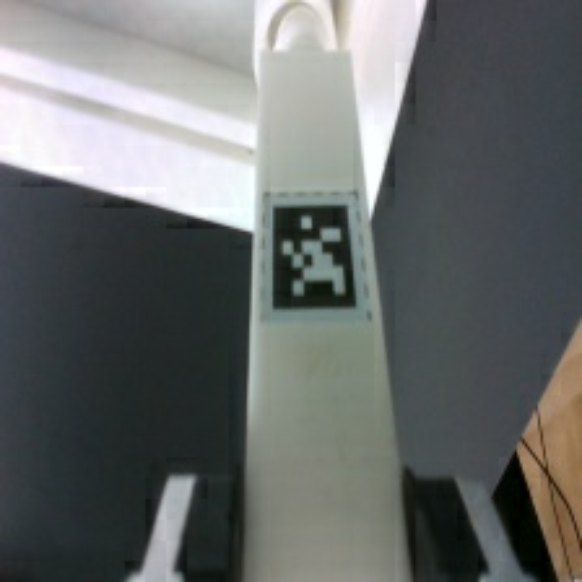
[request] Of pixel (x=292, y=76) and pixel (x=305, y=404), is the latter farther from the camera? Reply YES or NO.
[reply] NO
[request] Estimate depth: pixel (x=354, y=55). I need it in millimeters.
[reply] roughly 165 mm
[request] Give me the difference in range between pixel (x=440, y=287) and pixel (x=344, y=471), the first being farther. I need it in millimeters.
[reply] roughly 174 mm
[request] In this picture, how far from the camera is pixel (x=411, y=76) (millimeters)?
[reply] roughly 198 mm
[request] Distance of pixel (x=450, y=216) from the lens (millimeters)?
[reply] roughly 230 mm
